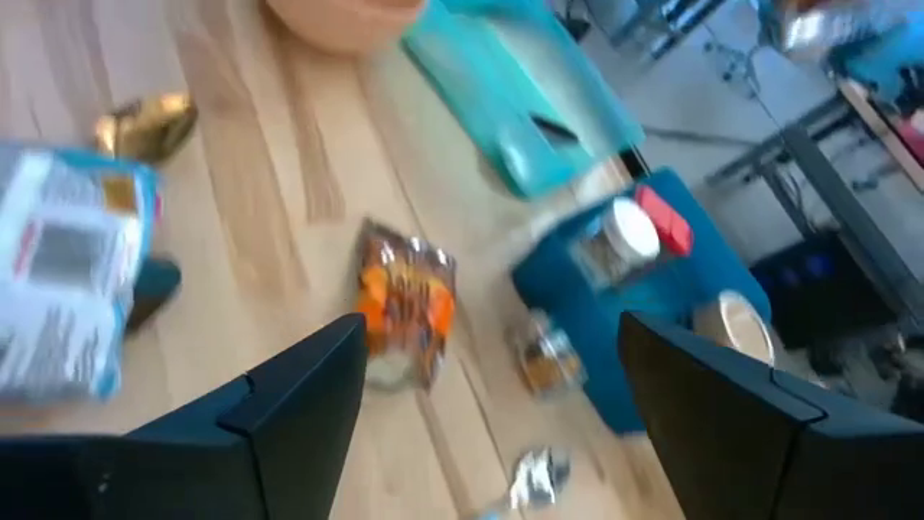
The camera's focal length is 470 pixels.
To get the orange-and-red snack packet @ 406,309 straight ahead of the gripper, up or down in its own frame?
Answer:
Shift down.
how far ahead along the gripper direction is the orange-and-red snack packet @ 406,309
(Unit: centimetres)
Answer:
It's 17.7 cm.
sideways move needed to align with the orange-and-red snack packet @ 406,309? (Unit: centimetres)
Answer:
Should be 4.6 cm to the left.
